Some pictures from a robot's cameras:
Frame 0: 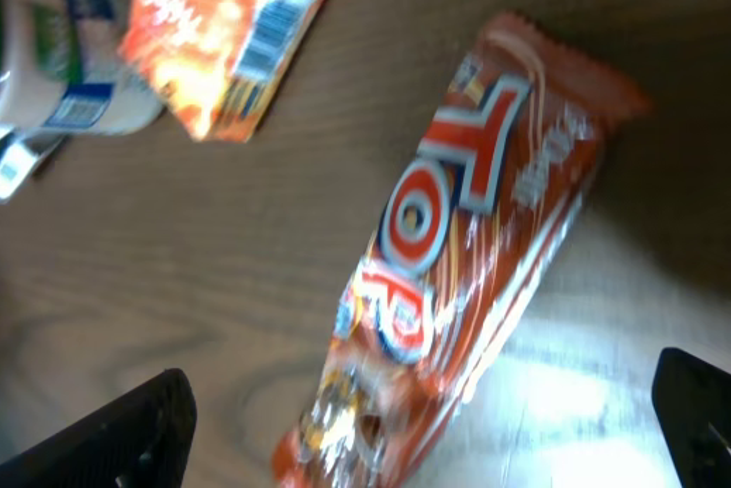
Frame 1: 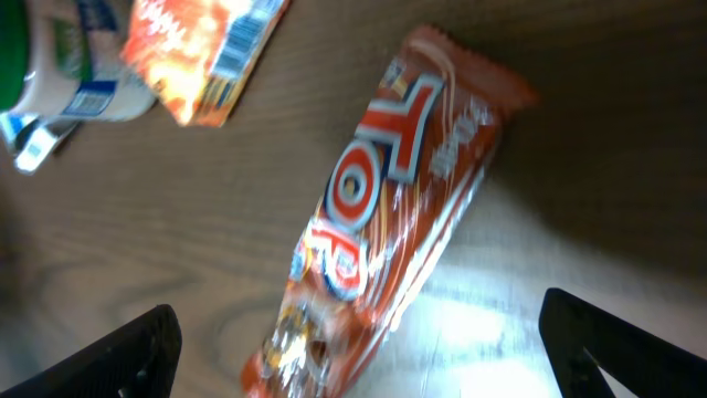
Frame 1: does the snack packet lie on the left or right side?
left
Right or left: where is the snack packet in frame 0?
left
